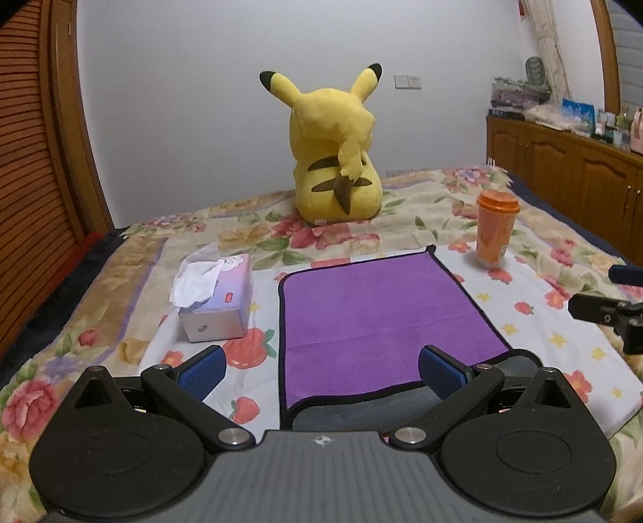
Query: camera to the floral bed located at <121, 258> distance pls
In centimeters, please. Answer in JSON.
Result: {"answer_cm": 67.0}
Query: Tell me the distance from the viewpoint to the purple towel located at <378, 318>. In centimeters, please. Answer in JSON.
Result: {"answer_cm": 42.5}
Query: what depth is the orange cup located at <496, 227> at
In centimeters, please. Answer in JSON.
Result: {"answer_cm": 46.2}
